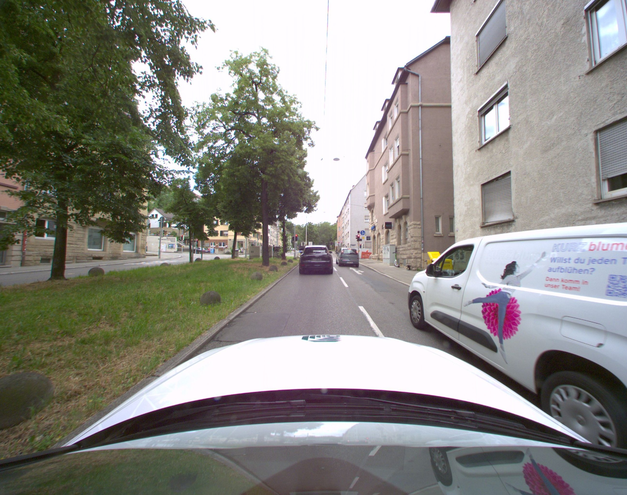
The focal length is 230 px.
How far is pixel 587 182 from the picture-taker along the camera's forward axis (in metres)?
5.70

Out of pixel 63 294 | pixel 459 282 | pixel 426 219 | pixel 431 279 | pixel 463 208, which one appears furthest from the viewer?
pixel 426 219

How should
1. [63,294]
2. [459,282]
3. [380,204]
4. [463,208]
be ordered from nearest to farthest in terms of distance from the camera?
[459,282]
[63,294]
[463,208]
[380,204]

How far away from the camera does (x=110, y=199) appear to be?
24.3ft

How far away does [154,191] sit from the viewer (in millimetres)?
8259

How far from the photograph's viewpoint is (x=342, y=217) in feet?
222

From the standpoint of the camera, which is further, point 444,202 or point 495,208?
point 444,202

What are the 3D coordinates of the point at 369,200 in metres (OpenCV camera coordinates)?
(6.37, -5.44, 28.65)

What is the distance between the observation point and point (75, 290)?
6.06 meters

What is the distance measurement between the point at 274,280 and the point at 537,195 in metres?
9.45

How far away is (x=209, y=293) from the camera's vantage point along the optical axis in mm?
5708

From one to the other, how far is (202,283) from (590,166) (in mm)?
11143

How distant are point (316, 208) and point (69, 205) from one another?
16926mm

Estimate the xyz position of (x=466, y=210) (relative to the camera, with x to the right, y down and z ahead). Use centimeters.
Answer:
(662, -156, 1048)

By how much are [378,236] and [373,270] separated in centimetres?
1133

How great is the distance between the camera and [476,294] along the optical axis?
292 centimetres

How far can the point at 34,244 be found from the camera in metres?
15.2

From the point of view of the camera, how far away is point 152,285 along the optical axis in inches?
270

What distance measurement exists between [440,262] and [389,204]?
17.4 meters

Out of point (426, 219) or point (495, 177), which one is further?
point (426, 219)

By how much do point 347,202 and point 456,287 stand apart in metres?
54.7

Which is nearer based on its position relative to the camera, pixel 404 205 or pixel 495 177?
pixel 495 177

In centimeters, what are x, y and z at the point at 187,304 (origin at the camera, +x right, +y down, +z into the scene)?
(-308, 136, 555)
